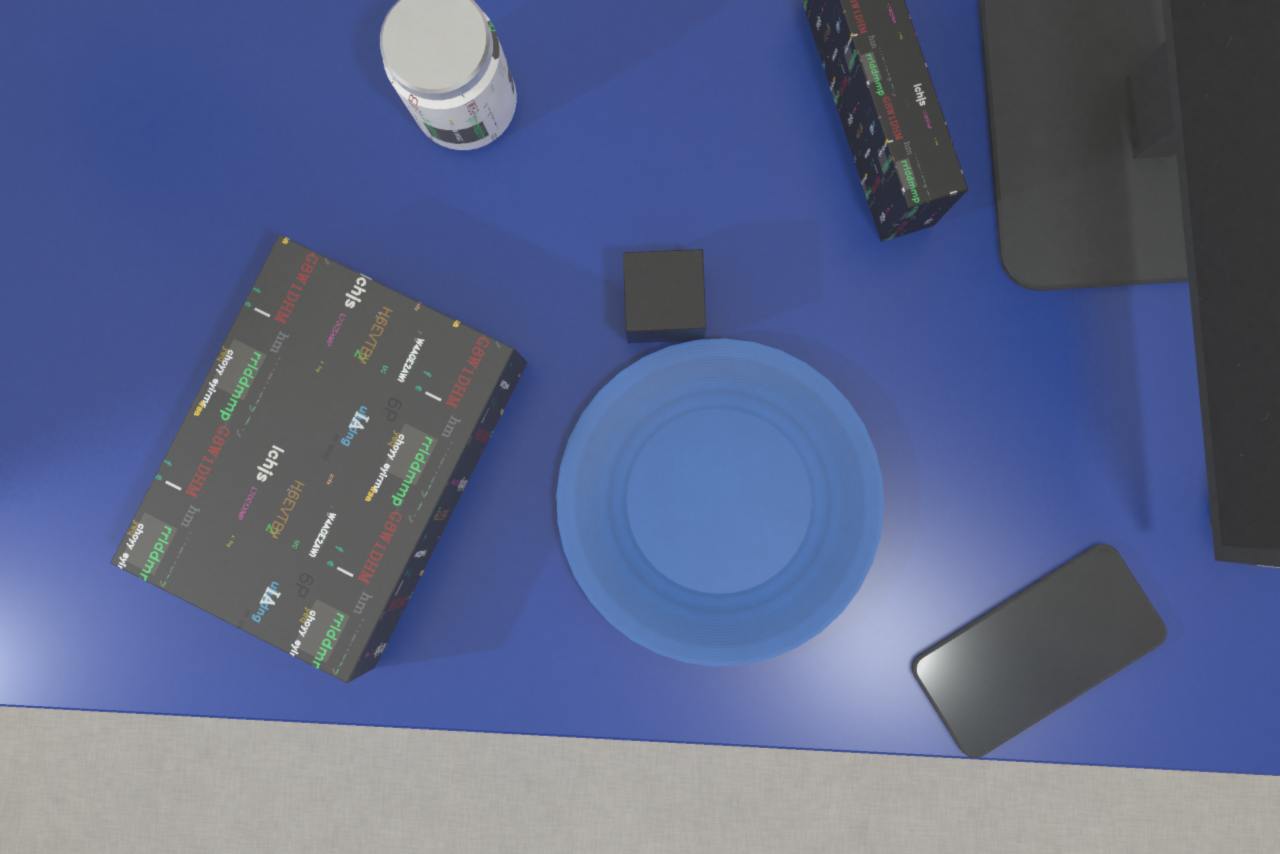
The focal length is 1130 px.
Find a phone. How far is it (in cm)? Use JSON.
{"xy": [1039, 650], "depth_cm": 72.8}
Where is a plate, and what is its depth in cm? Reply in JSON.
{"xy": [720, 502], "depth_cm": 74.3}
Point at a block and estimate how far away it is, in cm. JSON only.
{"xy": [664, 296], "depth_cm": 70.7}
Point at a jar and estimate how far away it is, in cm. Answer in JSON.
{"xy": [449, 70], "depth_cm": 66.5}
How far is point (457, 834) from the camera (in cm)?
165.8
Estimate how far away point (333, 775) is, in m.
1.669
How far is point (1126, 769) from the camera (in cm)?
164.3
